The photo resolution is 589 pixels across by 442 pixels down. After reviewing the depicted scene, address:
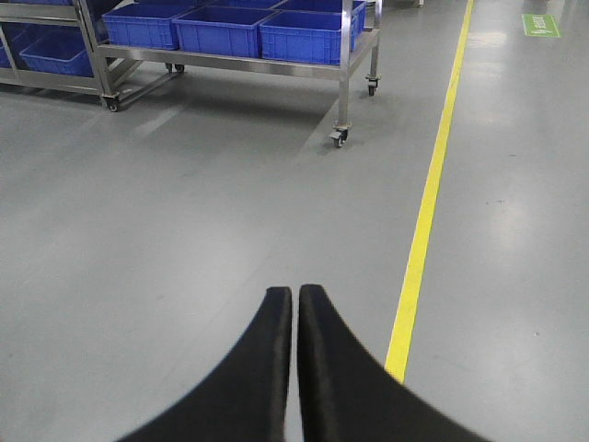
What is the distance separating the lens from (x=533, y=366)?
4.121 feet

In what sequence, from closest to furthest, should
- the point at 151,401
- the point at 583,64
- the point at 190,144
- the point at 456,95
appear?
the point at 151,401
the point at 190,144
the point at 456,95
the point at 583,64

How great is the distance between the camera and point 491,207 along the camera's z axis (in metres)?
1.870

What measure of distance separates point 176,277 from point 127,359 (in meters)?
0.337

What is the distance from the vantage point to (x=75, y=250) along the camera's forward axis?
1.708 metres

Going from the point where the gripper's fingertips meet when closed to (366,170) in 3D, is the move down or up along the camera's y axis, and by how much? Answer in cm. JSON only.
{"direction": "up", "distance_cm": 19.3}

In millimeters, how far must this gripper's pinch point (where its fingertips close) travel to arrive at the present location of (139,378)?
1285

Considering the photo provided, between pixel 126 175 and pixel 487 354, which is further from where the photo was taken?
pixel 126 175

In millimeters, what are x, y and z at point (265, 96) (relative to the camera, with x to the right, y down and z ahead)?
(-172, -696, 2901)

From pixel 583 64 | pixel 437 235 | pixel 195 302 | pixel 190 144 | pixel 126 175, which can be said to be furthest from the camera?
pixel 583 64

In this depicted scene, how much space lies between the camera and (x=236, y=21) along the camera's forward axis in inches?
100.06

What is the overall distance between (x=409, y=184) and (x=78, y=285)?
1378mm

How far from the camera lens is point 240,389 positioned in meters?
0.071

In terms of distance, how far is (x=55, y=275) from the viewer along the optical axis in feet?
5.248

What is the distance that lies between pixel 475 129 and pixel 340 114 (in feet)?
2.523

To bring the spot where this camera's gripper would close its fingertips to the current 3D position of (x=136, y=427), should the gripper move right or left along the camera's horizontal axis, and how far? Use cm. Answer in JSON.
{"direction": "left", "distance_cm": 38.5}

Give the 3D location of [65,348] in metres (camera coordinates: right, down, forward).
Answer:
(-0.661, 0.418, 1.344)

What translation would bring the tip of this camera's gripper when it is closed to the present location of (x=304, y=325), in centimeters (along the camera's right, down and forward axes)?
(0.2, -0.4, -2.1)

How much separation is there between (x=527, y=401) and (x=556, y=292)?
45.3 centimetres

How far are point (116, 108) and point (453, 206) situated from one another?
2020 mm

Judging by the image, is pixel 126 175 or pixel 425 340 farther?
pixel 126 175

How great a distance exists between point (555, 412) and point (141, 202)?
162.7 centimetres

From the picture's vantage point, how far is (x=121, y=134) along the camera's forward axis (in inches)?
98.49

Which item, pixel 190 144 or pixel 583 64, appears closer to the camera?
pixel 190 144

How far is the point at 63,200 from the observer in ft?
6.525

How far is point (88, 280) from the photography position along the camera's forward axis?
1.573 metres

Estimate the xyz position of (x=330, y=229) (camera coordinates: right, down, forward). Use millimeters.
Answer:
(149, 94, 1767)
